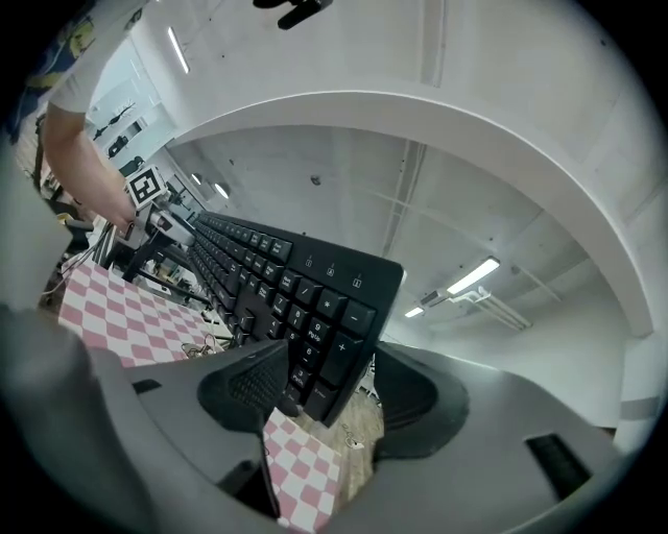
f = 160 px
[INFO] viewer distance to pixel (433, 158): 5.0 feet
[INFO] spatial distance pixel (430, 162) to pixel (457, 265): 6.8 feet
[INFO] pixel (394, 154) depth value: 6.4 feet
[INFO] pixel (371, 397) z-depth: 13.8 feet
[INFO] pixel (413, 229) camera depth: 9.1 feet
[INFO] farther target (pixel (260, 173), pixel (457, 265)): pixel (260, 173)
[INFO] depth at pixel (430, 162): 5.2 feet
